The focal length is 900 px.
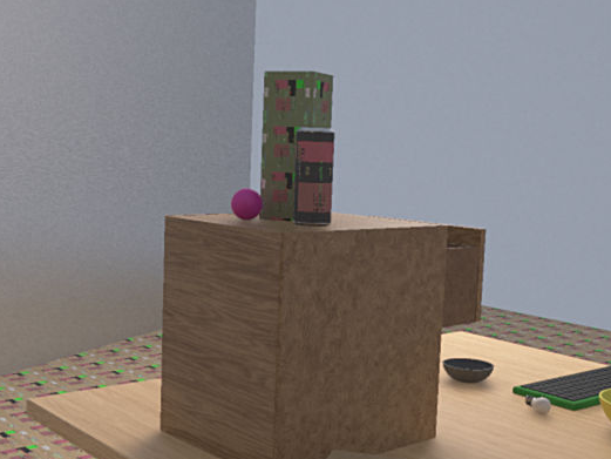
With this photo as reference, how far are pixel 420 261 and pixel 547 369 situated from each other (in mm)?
672

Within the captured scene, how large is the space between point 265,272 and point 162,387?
308 millimetres

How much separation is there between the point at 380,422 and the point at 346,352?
133 mm

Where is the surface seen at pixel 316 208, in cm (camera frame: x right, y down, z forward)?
(1.4, -2.9, 122.4)

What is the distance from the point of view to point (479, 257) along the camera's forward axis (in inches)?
55.75

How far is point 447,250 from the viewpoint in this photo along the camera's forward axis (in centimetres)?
136.3

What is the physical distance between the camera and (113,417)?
4.583 feet

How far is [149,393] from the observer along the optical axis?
1536mm

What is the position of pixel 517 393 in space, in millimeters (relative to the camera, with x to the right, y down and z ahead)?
(384, 297, 1628)

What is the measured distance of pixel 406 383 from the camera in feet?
4.290

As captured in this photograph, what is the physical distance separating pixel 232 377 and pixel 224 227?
0.665ft

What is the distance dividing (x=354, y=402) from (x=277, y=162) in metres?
0.358

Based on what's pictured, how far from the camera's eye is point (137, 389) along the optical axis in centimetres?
156.2

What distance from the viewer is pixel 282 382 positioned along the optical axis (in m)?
1.143

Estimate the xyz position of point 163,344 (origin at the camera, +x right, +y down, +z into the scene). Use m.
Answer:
(-0.211, 0.171, 1.329)

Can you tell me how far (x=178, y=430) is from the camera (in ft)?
4.285

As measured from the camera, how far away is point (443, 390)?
1642 mm

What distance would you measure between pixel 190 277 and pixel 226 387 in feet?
0.548
